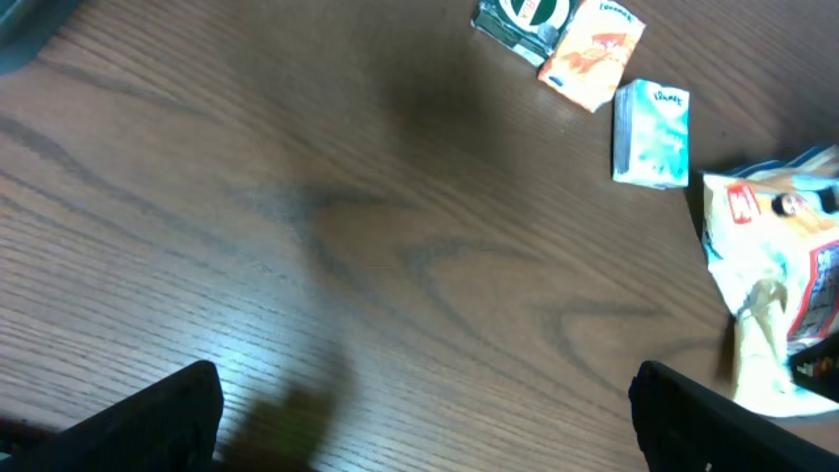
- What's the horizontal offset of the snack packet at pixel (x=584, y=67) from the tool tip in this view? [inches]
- Something like 4.5 inches to the right.
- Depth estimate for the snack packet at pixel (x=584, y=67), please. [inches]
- Approximately 11.8 inches.
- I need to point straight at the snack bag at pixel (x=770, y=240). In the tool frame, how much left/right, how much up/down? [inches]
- You'd move 10.9 inches to the right and 3.1 inches down.
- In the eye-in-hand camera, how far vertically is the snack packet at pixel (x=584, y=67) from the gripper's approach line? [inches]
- I'd say 1.9 inches up.
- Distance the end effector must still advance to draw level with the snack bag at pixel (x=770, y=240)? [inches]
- 9.0 inches ahead.
